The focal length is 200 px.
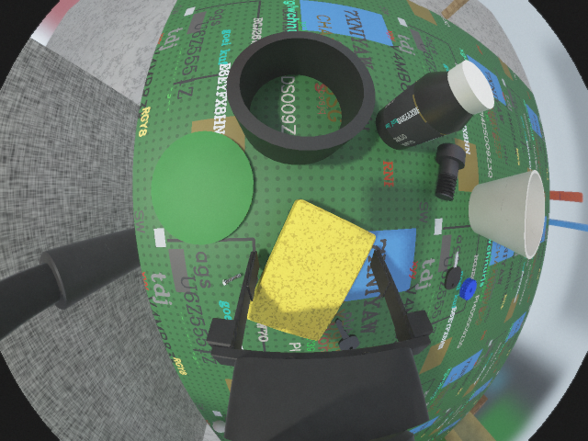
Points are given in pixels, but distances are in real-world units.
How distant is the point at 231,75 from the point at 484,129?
306 mm

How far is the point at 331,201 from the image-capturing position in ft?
0.510

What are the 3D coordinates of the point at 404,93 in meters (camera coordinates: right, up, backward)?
(0.077, 0.089, -0.105)

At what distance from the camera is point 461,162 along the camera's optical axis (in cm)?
13.1

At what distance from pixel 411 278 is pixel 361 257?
0.087 meters

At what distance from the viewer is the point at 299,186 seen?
0.500 ft

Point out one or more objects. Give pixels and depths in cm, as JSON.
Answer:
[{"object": "bolt", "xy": [227, 281], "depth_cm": 15.2}, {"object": "coaster", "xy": [202, 187], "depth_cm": 14.2}, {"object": "key", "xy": [346, 338], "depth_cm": 16.8}, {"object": "bottle", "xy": [435, 107], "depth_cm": 8.2}, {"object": "sponge", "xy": [309, 271], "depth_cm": 12.9}]

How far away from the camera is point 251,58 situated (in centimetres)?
9.5

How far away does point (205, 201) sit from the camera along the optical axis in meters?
0.144

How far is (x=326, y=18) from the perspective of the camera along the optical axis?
0.134m

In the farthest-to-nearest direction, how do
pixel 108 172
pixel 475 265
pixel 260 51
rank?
pixel 108 172 > pixel 475 265 > pixel 260 51

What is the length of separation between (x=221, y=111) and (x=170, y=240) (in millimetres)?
116

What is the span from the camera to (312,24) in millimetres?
134

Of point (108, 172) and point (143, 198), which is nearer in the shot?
point (143, 198)

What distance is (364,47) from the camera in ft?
0.463

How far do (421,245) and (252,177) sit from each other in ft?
0.548

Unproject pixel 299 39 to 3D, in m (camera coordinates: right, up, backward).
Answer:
(0.003, 0.121, -0.094)

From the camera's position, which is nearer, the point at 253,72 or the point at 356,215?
the point at 253,72
